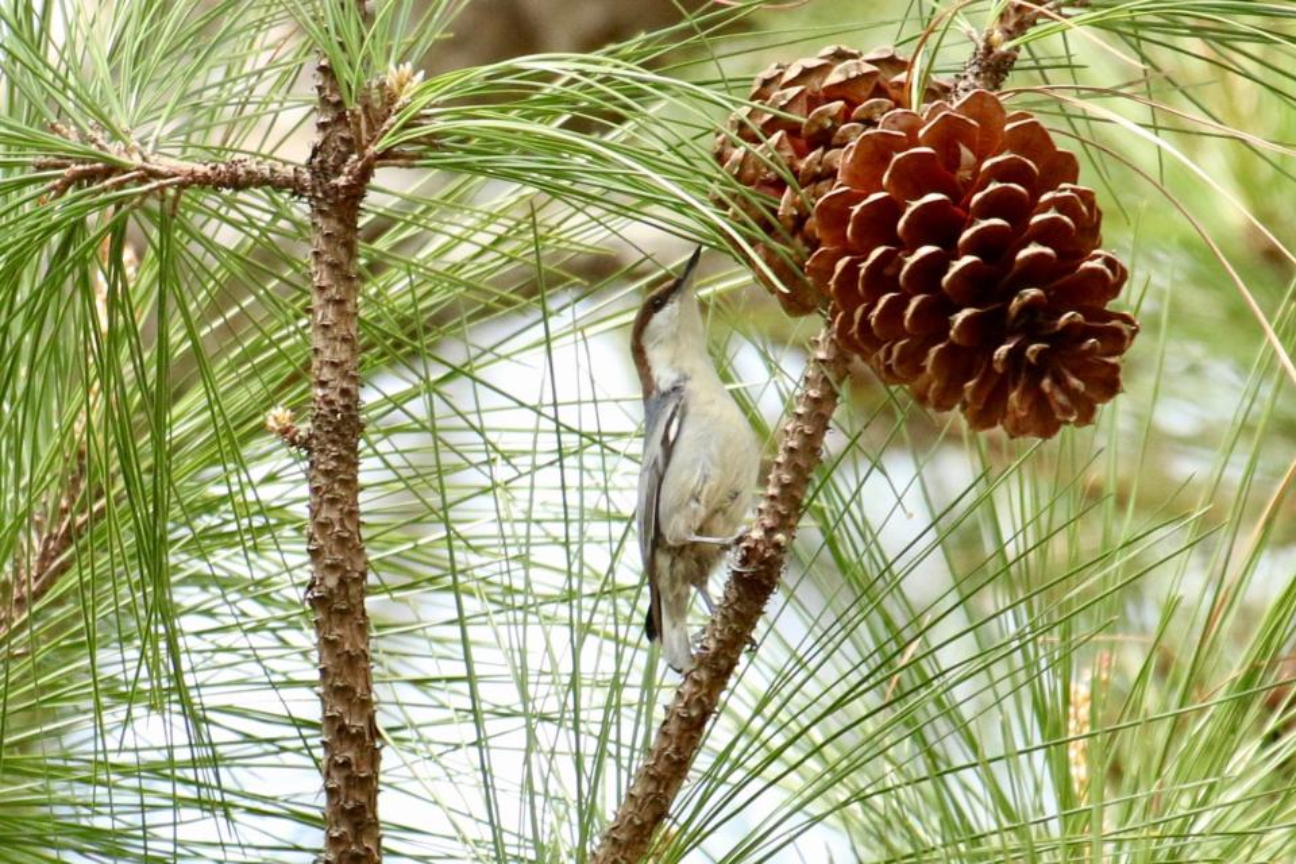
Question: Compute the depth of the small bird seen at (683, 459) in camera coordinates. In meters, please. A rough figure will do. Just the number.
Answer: 0.56

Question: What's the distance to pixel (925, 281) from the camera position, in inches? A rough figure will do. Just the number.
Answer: 14

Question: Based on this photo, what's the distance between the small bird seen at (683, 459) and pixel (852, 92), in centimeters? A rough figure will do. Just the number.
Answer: 19

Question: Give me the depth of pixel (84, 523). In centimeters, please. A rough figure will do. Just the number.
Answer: 45

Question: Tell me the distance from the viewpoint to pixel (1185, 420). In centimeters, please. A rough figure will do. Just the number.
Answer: 61

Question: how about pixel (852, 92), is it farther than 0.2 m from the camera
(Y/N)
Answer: Y.

